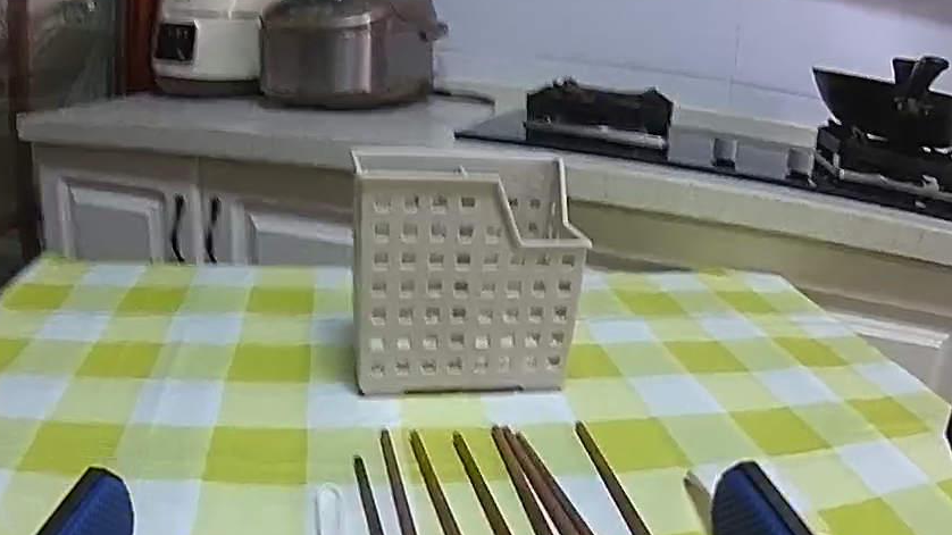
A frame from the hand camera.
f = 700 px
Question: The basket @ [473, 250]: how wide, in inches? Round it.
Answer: 6 in, roughly.

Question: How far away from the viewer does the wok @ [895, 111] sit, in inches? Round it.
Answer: Depth: 31 in.

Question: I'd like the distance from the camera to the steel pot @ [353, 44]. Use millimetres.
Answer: 1050 mm.

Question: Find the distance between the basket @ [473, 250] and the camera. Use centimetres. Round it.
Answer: 42 cm or so.

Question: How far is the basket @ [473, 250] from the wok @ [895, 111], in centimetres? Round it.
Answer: My estimate is 74 cm.

